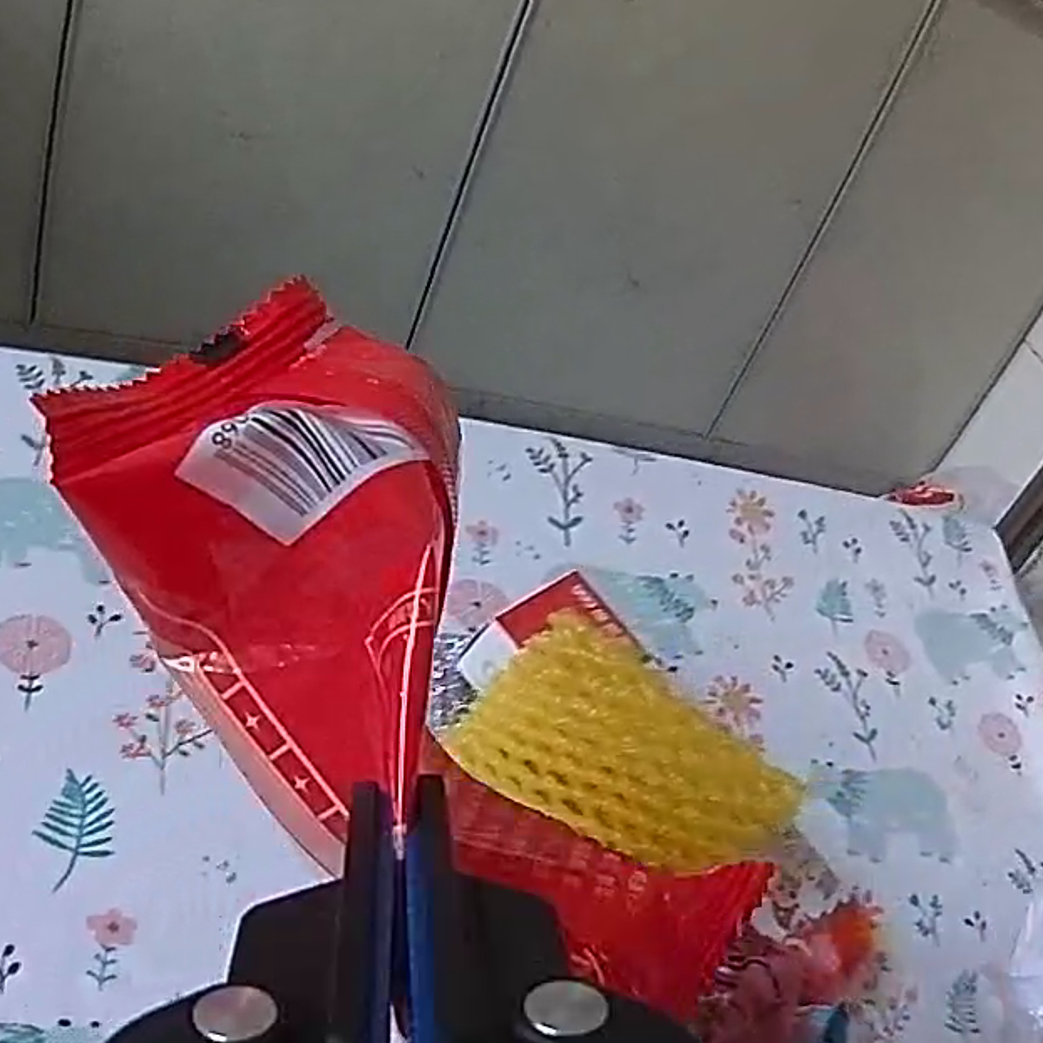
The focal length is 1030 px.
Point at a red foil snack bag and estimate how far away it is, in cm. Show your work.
Location: (262, 493)
Edges: (159, 651), (457, 465)
Size in the image = √((457 − 159)² + (651 − 465)²) = 351 px
Physical size ≈ 5.1 cm
Depth = focal length × physical size ÷ size in the image = 1030 × 5.1 ÷ 351 = 15.0 cm
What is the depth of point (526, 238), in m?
1.015
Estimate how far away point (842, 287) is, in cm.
108.3
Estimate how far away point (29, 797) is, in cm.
23.8
